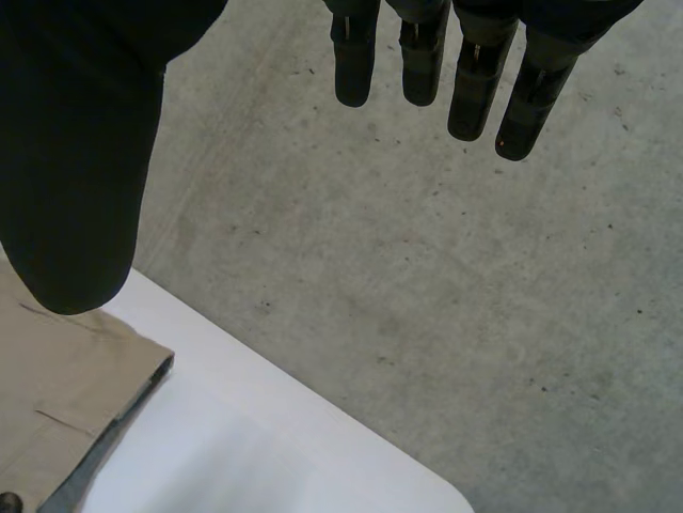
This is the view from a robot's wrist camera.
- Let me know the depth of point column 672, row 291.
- 602 mm
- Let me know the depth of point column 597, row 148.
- 601 mm
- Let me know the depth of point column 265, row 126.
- 663 mm
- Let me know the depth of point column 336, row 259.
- 665 mm
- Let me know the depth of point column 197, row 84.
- 672 mm
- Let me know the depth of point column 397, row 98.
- 630 mm
